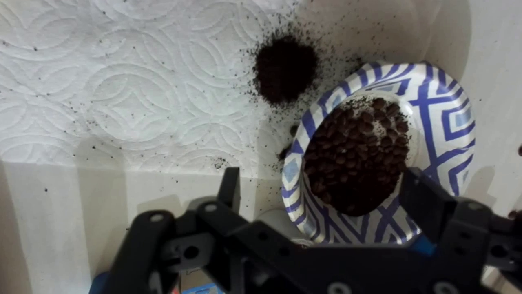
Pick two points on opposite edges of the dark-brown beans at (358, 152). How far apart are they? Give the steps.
Actual size ≈ 9.2 cm
Endpoints: (332, 206), (384, 100)
Apparent size = sqrt((384 - 332)^2 + (206 - 100)^2) = 118 px
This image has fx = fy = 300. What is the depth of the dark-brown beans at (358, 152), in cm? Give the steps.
Depth = focal length * actual size / apparent size = 300 * 9.2 / 118 = 23.4 cm
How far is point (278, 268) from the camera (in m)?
0.08
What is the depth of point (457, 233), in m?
0.09
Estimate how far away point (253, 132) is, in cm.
21.6
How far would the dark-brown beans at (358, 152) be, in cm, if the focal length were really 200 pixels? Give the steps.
Depth = focal length * actual size / apparent size = 200 * 9.2 / 118 = 15.6 cm
